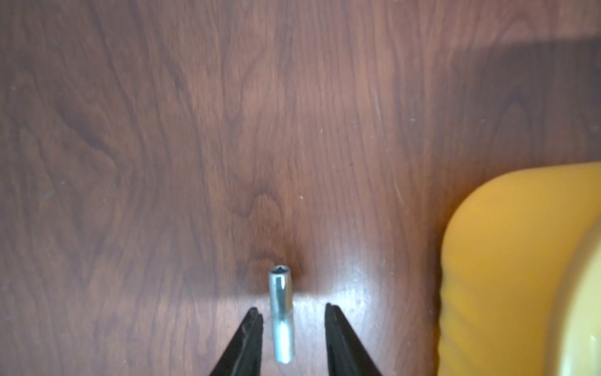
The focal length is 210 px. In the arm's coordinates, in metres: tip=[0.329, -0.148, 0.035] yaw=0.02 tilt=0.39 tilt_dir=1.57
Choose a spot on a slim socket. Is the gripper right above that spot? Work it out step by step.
Slim socket: at (280, 293)
Spot straight below the gripper: (296, 283)
Offset right in the image ~ -0.009 m
Offset up in the image ~ 0.000 m
Image right, in the arm's axes = (cos(yaw), sin(yaw)) = (cos(0.02), sin(0.02)) = (1.000, 0.020)
Image up, in the arm's axes = (-sin(yaw), cos(yaw)) = (-0.020, 1.000)
Move = offset right * image right + offset up * image up = -0.009 * (1.000, 0.020) + 0.000 * (-0.020, 1.000) = (-0.009, 0.000) m
Target = tip + move = (0.329, -0.148) + (-0.009, 0.000) = (0.320, -0.148) m
Distance to move = sqrt((-0.009)**2 + 0.000**2) = 0.009 m
Lined up (within 0.02 m)? 0.009 < 0.02, so yes
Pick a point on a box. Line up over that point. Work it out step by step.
Box: at (504, 260)
Spot straight below the gripper: (296, 283)
Offset right in the image ~ 0.074 m
Offset up in the image ~ 0.029 m
Image right, in the arm's axes = (cos(yaw), sin(yaw)) = (cos(0.02), sin(0.02)) = (1.000, 0.020)
Image up, in the arm's axes = (-sin(yaw), cos(yaw)) = (-0.020, 1.000)
Move = offset right * image right + offset up * image up = 0.074 * (1.000, 0.020) + 0.029 * (-0.020, 1.000) = (0.073, 0.030) m
Target = tip + move = (0.329, -0.148) + (0.073, 0.030) = (0.402, -0.118) m
Distance to move = sqrt(0.073**2 + 0.030**2) = 0.079 m
Already lined up (within 0.02 m)? 0.079 >= 0.02, so no
